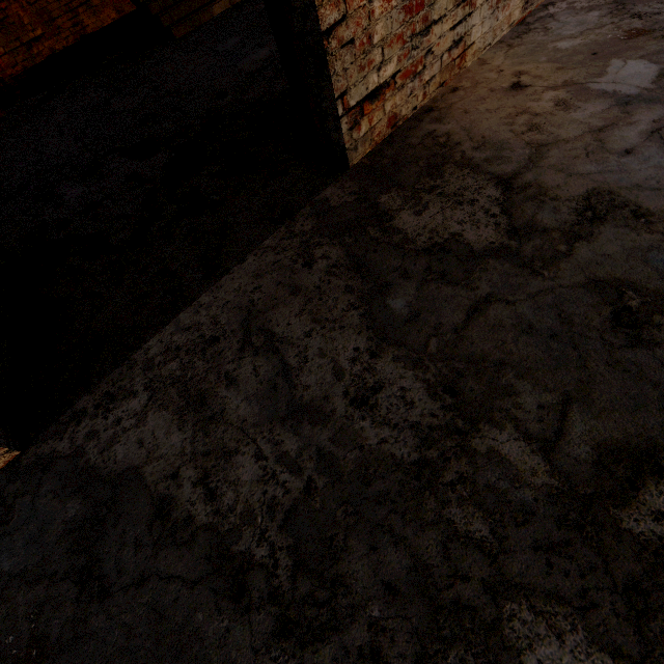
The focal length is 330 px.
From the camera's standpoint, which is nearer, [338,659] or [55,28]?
[338,659]

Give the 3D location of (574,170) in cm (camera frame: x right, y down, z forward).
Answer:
(124, -83, 171)

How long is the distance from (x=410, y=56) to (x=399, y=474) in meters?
2.42

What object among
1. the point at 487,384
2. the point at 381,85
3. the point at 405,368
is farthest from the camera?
the point at 381,85

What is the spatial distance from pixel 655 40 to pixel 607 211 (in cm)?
165

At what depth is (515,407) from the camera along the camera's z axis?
1.18 metres

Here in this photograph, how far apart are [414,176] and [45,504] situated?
2.47 metres

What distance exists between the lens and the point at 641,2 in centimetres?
241

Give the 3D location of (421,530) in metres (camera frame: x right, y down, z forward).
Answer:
(0.28, 0.63, 1.05)

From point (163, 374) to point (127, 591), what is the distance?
2.83 feet

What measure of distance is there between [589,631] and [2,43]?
11.1m

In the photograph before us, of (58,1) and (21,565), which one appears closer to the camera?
(21,565)

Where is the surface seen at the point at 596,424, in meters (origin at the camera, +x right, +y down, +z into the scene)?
(0.87, 0.30, 1.09)

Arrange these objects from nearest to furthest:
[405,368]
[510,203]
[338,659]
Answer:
[338,659] < [405,368] < [510,203]

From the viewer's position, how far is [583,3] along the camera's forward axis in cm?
261

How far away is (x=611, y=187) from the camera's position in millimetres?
1591

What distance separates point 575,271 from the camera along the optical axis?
1.40 metres

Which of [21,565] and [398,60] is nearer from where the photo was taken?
[21,565]

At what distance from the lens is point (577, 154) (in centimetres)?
176

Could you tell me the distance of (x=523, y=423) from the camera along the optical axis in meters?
1.14

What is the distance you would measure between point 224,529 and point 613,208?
2140 mm

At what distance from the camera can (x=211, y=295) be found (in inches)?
73.6

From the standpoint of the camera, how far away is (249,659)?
988 mm
